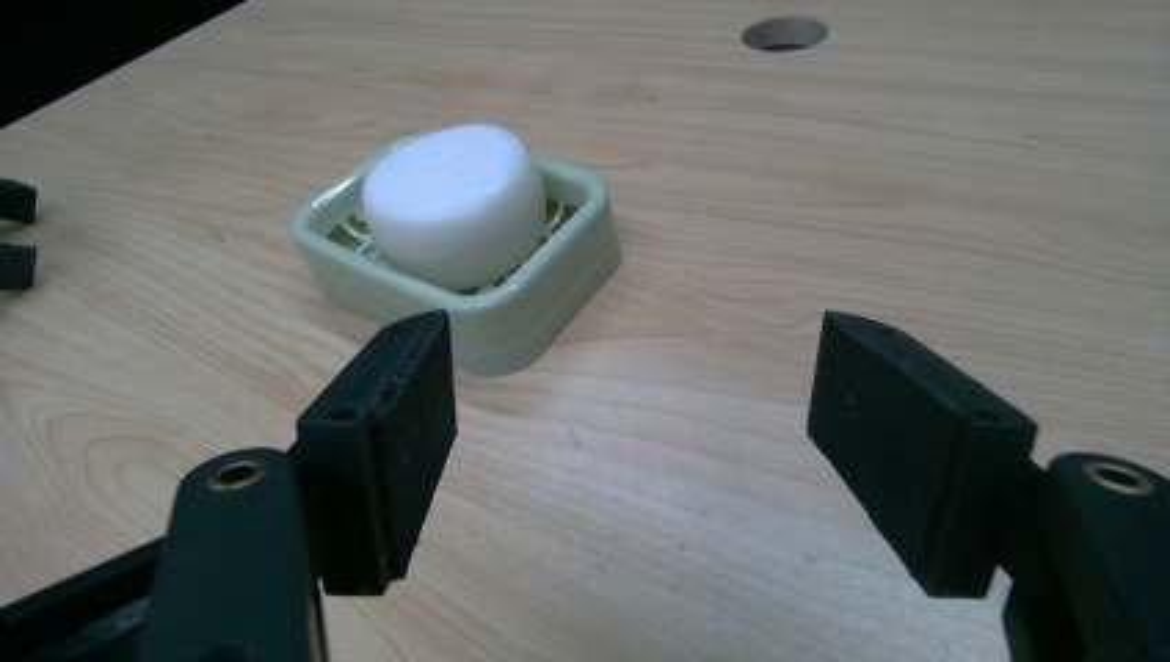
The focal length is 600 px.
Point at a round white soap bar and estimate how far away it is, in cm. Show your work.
Position in the image: (453, 191)
Opposite edges: (374, 236), (539, 181)
Apparent size = √((539 − 374)² + (236 − 181)²) = 174 px
Real size ≈ 6.2 cm
Depth = focal length × real size / apparent size = 600 × 6.2 / 174 = 21.4 cm
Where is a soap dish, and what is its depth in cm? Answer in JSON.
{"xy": [514, 313], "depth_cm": 20.0}
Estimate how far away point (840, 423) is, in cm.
9.4
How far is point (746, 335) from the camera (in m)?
0.209
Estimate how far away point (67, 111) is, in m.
0.474
